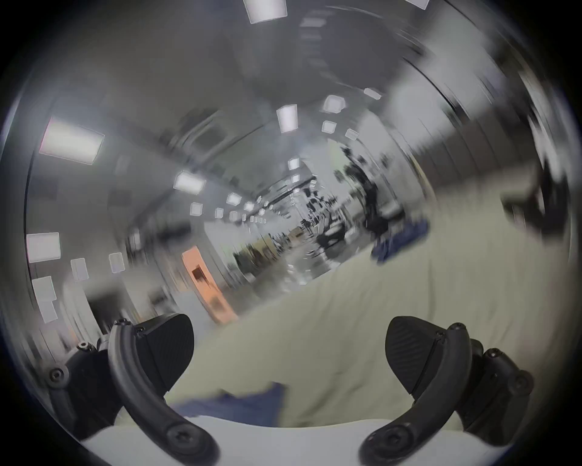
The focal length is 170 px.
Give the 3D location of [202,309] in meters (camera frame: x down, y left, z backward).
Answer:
(1.319, 1.546, -2.564)

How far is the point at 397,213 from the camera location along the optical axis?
2343 millimetres

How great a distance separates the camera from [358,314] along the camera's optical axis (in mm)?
472

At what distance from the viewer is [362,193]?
2.64 meters

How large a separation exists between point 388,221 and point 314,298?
2.16 metres

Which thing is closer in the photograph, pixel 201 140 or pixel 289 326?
pixel 289 326

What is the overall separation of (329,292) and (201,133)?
11.482 feet

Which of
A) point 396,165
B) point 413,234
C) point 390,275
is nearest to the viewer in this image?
point 390,275

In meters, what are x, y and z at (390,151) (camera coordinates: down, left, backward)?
(-1.443, -1.748, -2.472)

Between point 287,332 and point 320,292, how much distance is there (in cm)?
28.2

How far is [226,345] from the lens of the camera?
2.155 feet

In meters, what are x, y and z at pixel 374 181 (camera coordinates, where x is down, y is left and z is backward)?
(-0.819, -1.319, -2.434)

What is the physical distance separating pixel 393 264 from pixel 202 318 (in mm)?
2941

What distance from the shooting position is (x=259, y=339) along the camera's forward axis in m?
0.61

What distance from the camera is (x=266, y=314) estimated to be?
861mm

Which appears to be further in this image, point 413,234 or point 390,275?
point 413,234

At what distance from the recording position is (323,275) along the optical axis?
1014 millimetres

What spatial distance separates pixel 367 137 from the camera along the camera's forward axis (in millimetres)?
2833

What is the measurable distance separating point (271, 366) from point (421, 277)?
53.9 centimetres

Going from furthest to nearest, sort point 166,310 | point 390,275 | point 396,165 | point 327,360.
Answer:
point 396,165 > point 166,310 > point 390,275 > point 327,360

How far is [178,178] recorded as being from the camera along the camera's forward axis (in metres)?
3.70

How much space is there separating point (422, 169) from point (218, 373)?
66.69 inches

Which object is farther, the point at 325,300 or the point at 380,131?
the point at 380,131
